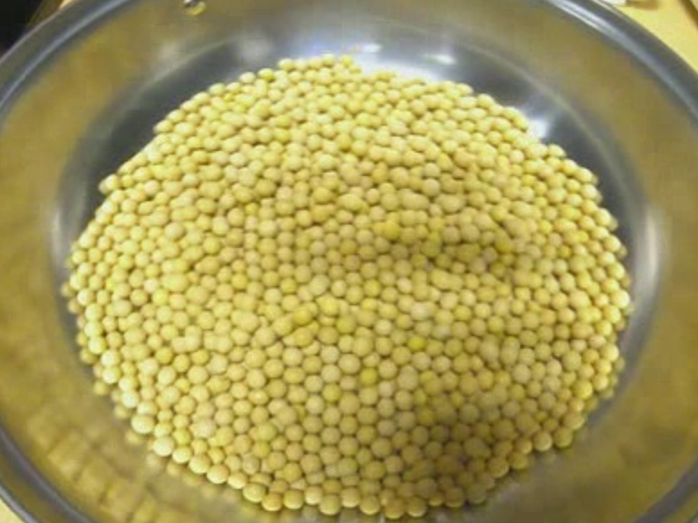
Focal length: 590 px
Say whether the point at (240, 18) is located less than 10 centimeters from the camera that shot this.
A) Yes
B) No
B
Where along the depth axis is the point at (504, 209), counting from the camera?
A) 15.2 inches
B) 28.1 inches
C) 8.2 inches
C
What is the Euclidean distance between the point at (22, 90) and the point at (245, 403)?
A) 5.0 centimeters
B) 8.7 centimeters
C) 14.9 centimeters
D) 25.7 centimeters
C
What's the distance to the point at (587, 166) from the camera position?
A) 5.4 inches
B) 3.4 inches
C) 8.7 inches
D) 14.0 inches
C
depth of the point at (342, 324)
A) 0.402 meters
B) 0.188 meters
B
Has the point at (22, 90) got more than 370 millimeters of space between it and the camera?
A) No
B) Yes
A
